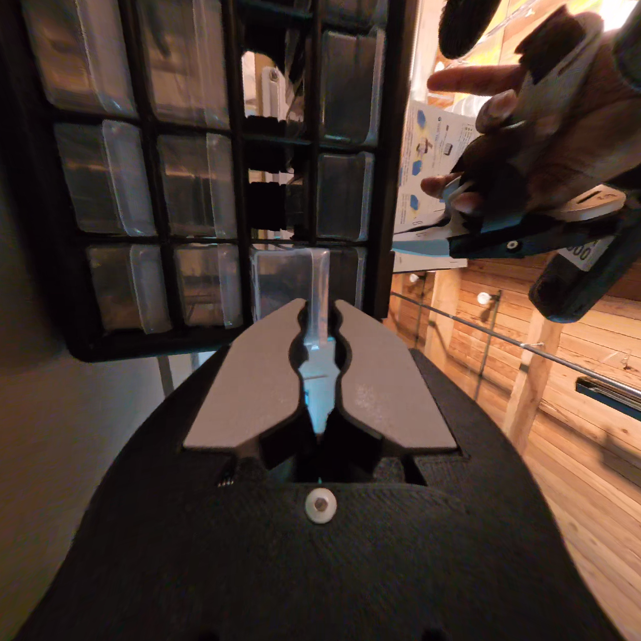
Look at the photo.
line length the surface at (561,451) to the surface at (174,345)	341 cm
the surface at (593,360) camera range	214 cm
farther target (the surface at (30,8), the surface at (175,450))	The surface at (30,8)
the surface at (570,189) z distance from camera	15 cm
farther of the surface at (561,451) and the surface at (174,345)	The surface at (561,451)
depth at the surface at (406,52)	16 cm
